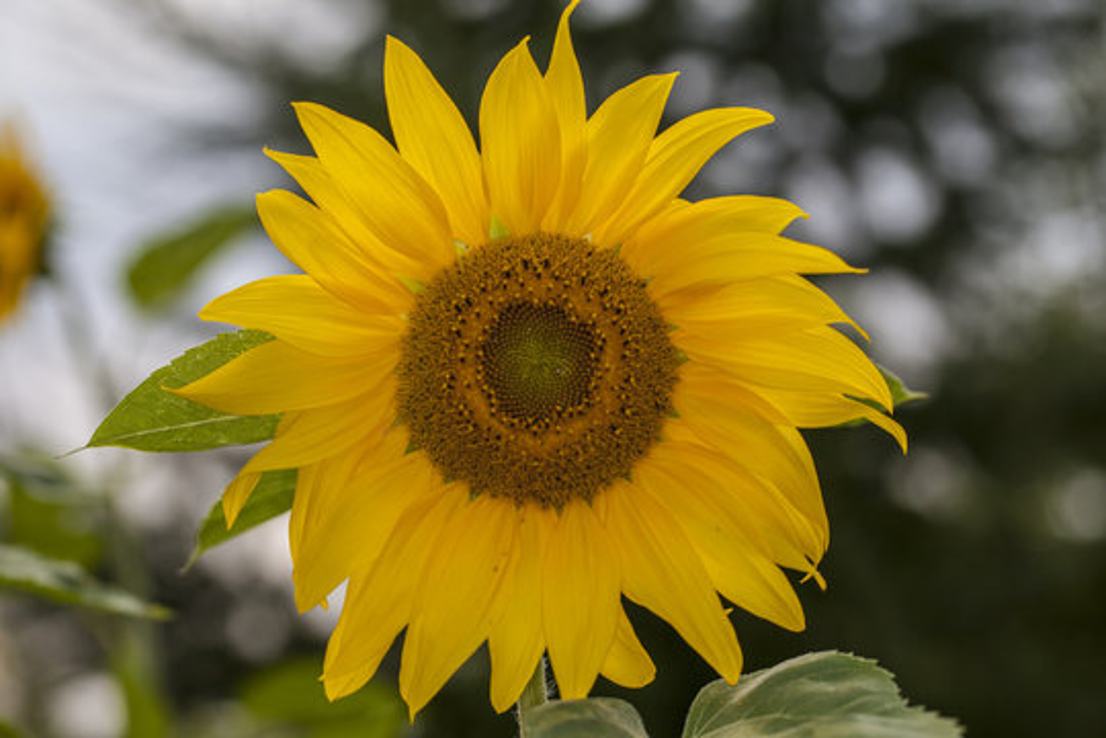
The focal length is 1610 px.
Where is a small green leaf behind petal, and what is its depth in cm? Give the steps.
Position in the image: (179, 413)
Endpoints: (89, 445), (271, 339)
Size in the image = √((271 − 89)² + (445 − 339)²) = 211 px
Real size ≈ 5.7 cm
Depth = focal length × real size ÷ size in the image = 1610 × 5.7 ÷ 211 = 43.5 cm
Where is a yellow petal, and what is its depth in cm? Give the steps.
Position in the image: (457, 595)
Endpoints: (412, 716), (494, 499)
Size in the image = √((494 − 412)² + (716 − 499)²) = 232 px
Real size ≈ 6.7 cm
Depth = focal length × real size ÷ size in the image = 1610 × 6.7 ÷ 232 = 46.5 cm
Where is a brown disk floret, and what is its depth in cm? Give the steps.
Position in the image: (535, 370)
Endpoints: (398, 396), (670, 343)
Size in the image = √((670 − 398)² + (396 − 343)²) = 277 px
Real size ≈ 8.4 cm
Depth = focal length × real size ÷ size in the image = 1610 × 8.4 ÷ 277 = 48.8 cm
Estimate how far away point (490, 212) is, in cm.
47.6
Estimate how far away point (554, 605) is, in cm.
45.5
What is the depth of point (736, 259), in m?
0.45
